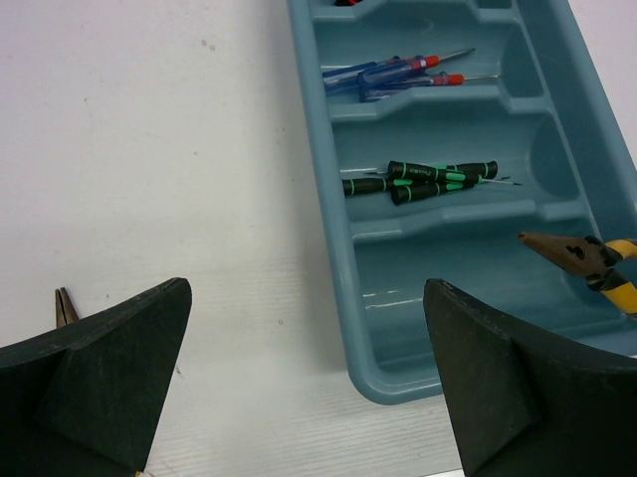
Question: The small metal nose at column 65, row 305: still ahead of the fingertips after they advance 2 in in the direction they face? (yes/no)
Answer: yes

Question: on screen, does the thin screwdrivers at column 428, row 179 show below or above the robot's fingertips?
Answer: above

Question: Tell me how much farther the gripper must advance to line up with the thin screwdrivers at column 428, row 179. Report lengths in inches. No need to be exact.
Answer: roughly 9 in

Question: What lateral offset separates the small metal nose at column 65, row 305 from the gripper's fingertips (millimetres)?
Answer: left 208 mm

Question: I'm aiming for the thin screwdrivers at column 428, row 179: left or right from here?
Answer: right

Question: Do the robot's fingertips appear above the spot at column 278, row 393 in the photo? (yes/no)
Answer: yes

